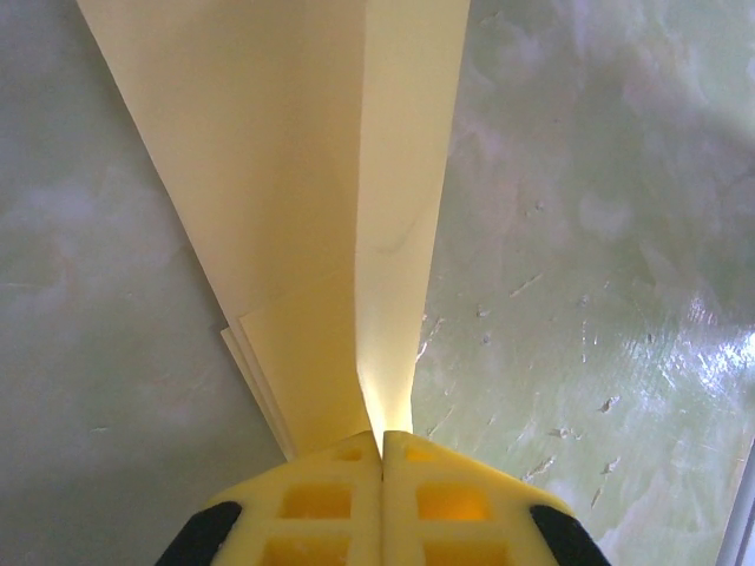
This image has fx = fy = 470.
The lateral move that lines the hand up with the thin yellow paper sheet at (253, 97) is three centimetres to the left.
The axial distance from the jaws to the thin yellow paper sheet at (253, 97) is three centimetres.
